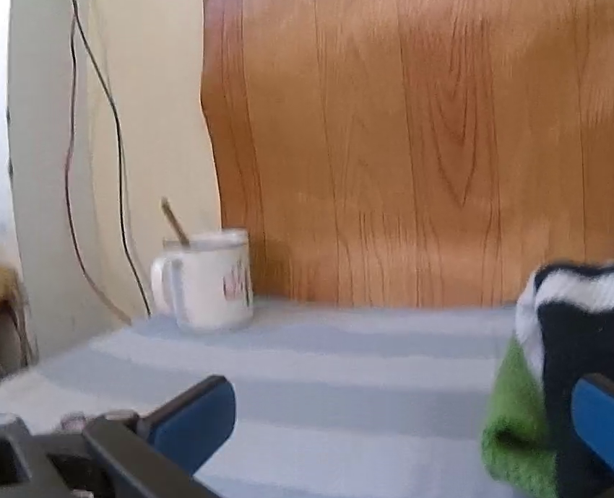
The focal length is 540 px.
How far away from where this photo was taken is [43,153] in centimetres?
60.3

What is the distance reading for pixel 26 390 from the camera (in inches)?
14.47

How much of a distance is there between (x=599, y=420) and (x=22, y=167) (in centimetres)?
63.3

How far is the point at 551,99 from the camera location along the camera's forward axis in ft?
1.54

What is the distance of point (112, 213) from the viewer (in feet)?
2.20

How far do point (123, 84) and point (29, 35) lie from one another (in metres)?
0.14

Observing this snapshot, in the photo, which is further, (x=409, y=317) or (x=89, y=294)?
(x=89, y=294)

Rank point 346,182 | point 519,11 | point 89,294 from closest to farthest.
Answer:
point 519,11 < point 346,182 < point 89,294

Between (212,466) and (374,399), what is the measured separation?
0.11m

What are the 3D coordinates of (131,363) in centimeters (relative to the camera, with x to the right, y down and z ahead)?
(-14.5, 9.1, 42.2)

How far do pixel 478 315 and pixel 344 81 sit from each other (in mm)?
266

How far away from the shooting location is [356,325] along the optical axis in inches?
19.17

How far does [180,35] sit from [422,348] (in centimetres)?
45.3

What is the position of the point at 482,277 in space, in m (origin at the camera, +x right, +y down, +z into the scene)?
(0.174, 0.028, 0.522)

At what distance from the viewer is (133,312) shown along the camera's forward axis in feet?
2.23

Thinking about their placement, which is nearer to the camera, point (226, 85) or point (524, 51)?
point (524, 51)

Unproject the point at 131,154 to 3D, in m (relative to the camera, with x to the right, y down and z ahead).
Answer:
(-0.222, -0.117, 0.649)

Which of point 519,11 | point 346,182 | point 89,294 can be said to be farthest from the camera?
point 89,294

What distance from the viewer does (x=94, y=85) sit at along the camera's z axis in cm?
65.5

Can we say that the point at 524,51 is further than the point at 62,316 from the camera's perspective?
No

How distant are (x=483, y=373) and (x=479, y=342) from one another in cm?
6.7

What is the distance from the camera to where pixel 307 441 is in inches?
11.13

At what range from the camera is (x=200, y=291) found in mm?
485
